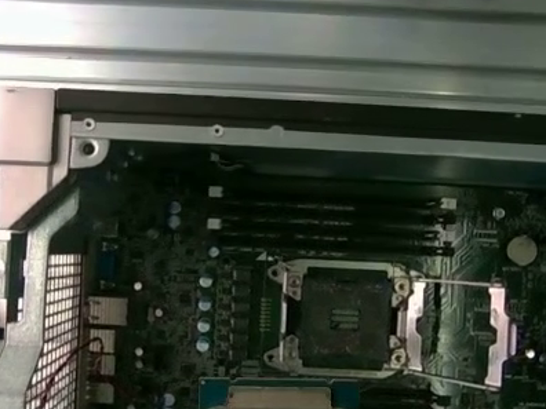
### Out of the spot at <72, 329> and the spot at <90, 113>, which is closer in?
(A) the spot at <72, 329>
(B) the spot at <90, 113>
B

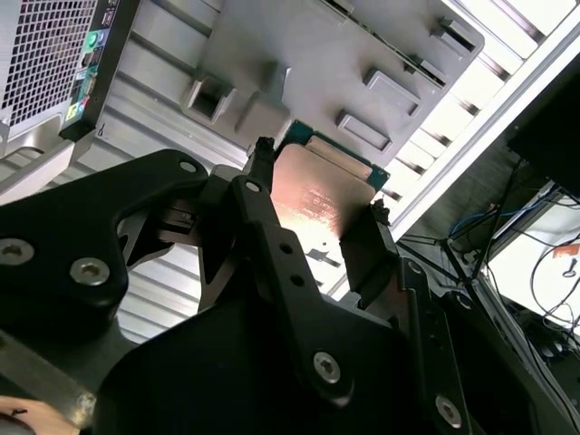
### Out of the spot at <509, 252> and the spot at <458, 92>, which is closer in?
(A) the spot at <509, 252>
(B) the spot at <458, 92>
B

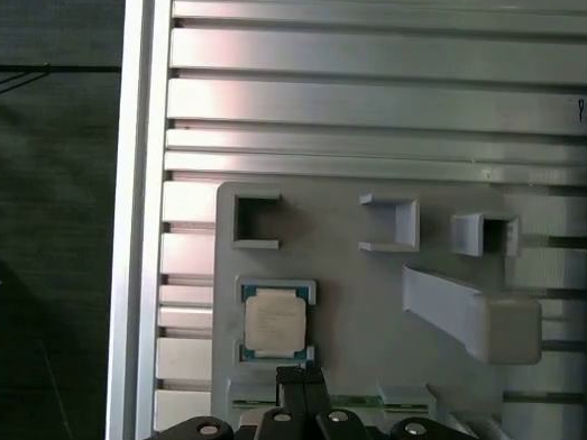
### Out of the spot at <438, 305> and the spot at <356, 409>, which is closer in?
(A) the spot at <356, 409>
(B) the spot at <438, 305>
B

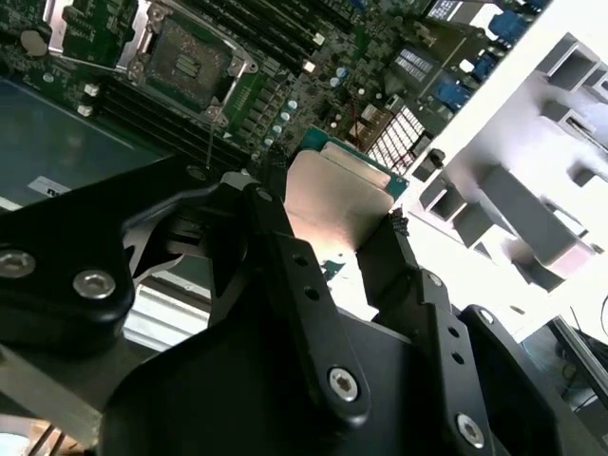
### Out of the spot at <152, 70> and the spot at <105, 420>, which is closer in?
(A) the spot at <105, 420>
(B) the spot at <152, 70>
A

